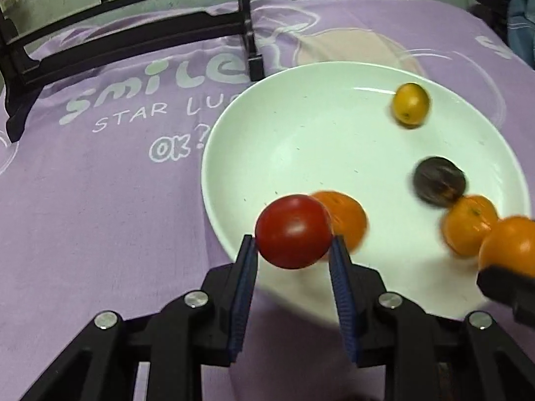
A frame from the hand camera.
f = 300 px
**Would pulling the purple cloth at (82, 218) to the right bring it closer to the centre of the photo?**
yes

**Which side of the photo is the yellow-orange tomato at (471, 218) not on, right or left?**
left

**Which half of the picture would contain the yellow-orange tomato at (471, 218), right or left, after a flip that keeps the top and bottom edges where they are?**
left

